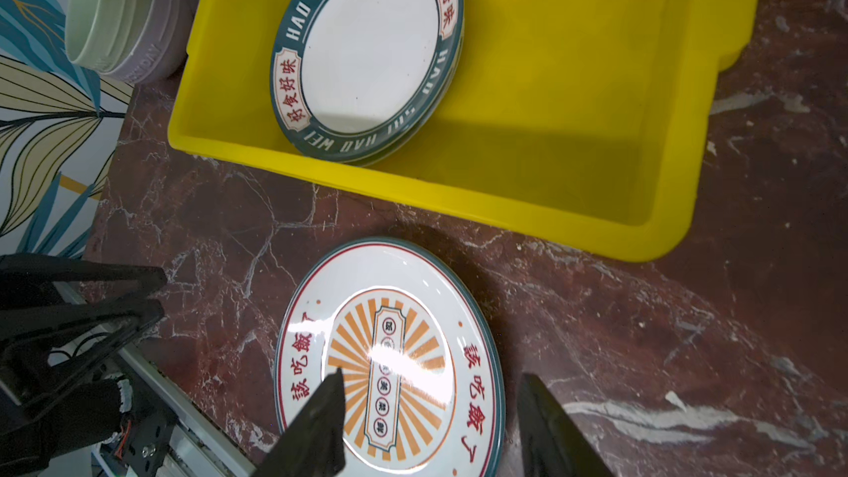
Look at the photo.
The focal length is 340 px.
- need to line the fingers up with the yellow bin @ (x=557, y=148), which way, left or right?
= right
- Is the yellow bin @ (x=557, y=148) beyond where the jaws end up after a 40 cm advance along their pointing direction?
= no
